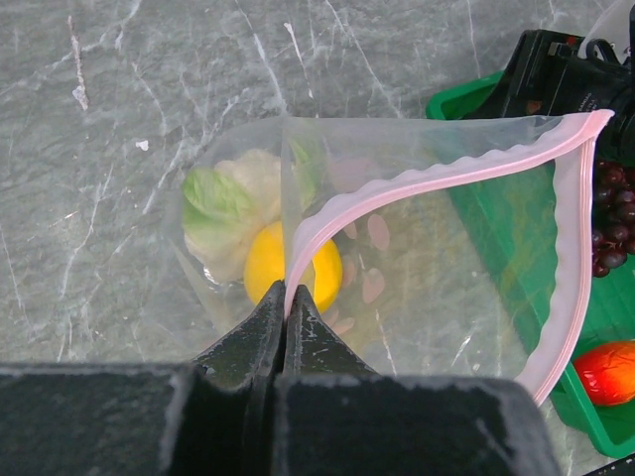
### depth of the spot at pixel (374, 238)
17.4 inches.

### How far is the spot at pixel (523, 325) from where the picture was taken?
17.7 inches.

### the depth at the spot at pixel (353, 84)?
18.6 inches.

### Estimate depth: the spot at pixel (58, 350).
14.4 inches.

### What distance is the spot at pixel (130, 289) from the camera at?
15.2 inches.

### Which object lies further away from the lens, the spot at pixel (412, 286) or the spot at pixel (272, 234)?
The spot at pixel (412, 286).

